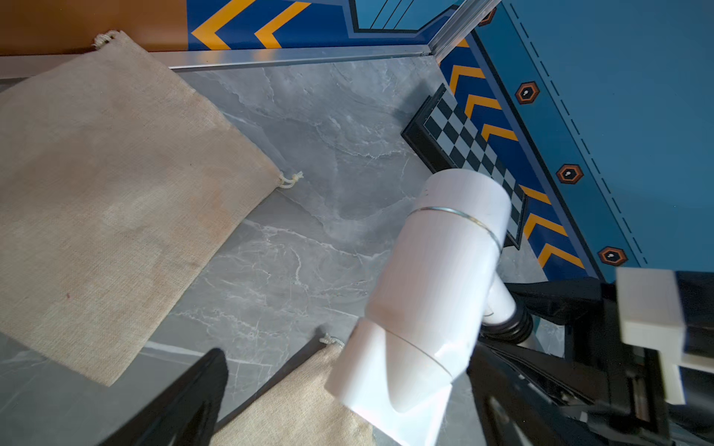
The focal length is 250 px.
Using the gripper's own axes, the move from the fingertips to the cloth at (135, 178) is 20.4 centimeters left, 1.3 centimeters up and 16.6 centimeters forward.
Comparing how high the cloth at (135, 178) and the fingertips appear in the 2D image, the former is higher.
